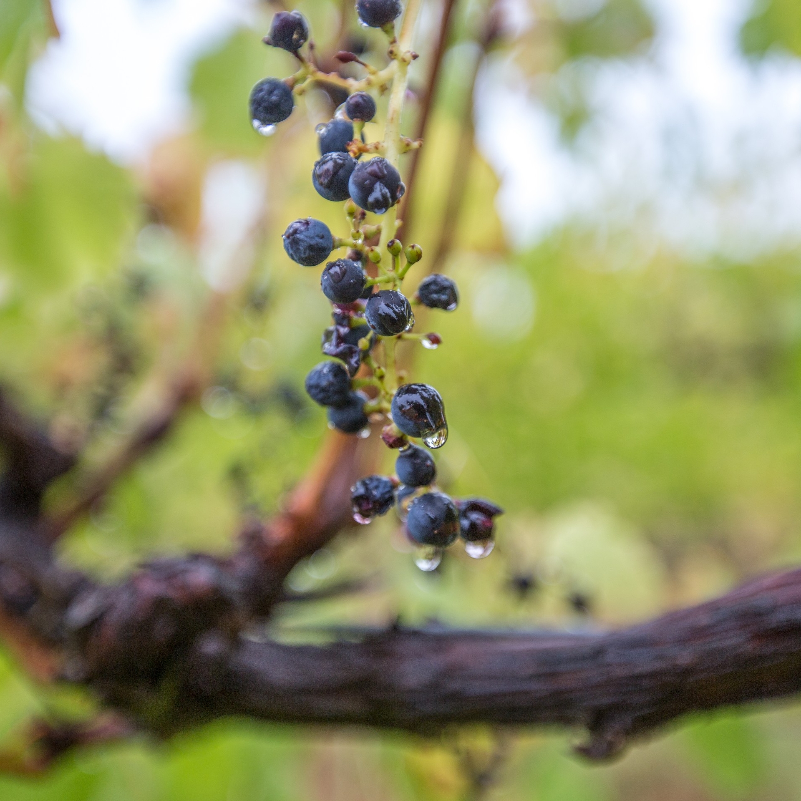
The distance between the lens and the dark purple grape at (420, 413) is 251mm.
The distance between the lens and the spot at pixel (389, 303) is 243mm.
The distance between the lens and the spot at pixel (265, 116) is 273mm.
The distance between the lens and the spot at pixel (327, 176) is 250mm.
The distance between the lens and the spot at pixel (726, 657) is 325mm.
